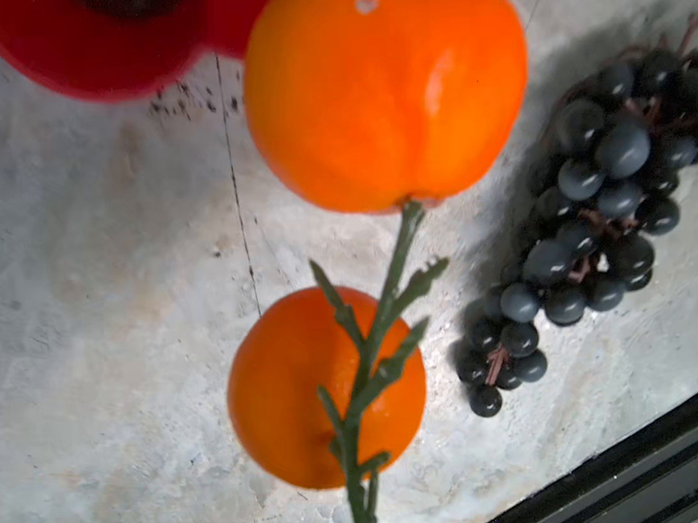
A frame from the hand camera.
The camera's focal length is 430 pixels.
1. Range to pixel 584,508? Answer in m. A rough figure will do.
I'd estimate 0.25 metres.
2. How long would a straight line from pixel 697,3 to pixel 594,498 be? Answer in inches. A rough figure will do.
Looks like 10 inches.
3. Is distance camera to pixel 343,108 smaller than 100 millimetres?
Yes.
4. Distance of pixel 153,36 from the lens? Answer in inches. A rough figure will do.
Around 7 inches.
